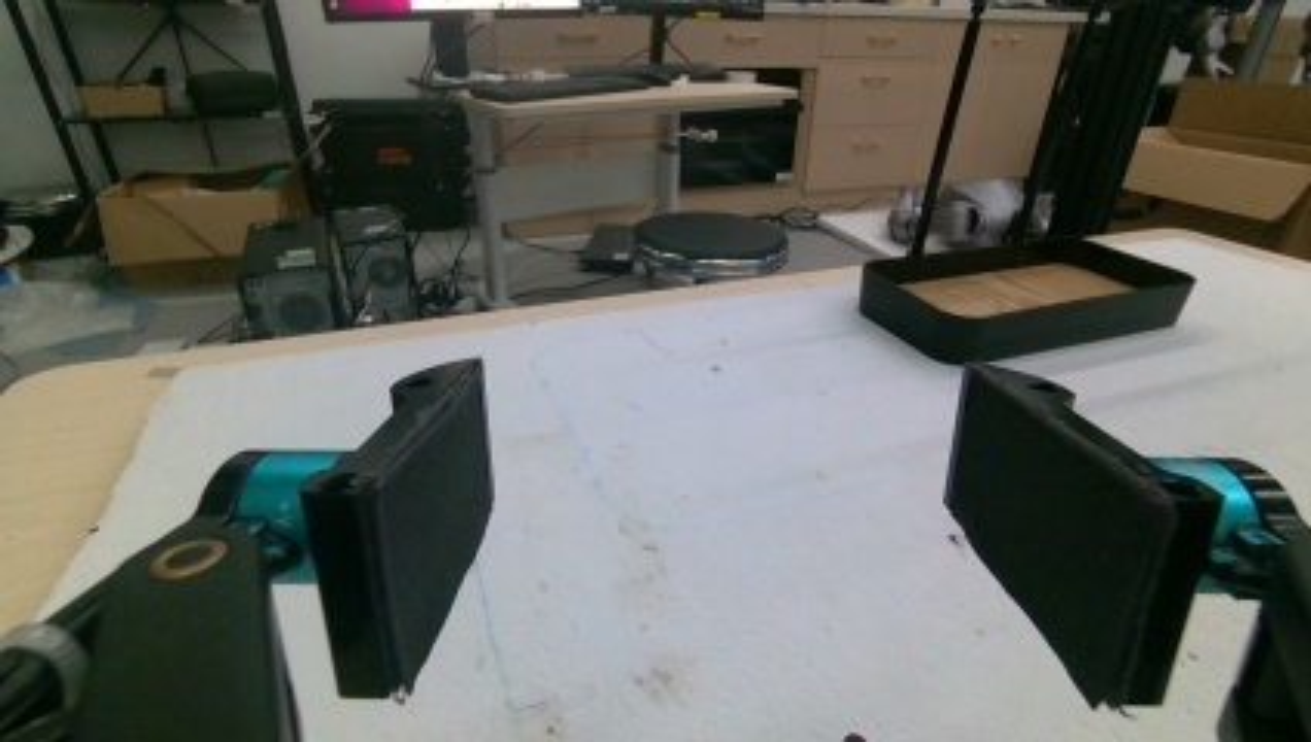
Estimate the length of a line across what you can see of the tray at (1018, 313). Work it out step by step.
Physical span ~ 21.1 cm
Edge pixels: (868, 318), (1190, 279)
Apparent span = sqrt((1190 - 868)**2 + (318 - 279)**2) = 324 px
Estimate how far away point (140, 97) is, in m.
2.24
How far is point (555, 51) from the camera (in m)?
2.32
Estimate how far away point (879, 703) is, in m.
0.19
